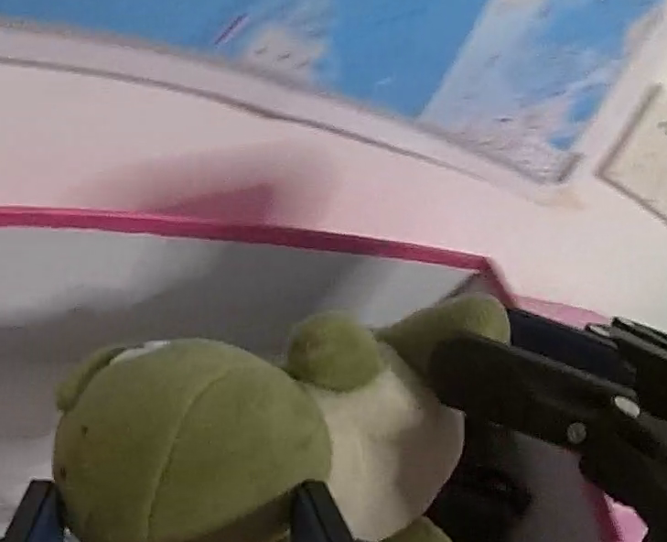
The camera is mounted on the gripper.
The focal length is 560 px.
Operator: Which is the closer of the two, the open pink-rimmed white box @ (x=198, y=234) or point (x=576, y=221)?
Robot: The open pink-rimmed white box @ (x=198, y=234) is nearer the lens.
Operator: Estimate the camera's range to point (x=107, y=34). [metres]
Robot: 0.188 m.
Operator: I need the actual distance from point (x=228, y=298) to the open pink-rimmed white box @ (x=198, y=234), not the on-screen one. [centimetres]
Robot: Looks like 4.6 cm.
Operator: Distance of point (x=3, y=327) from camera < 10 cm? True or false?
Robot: False.
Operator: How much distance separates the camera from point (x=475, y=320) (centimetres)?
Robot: Around 15.1 cm.
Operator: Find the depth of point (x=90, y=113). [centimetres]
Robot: Close to 20.8 cm.
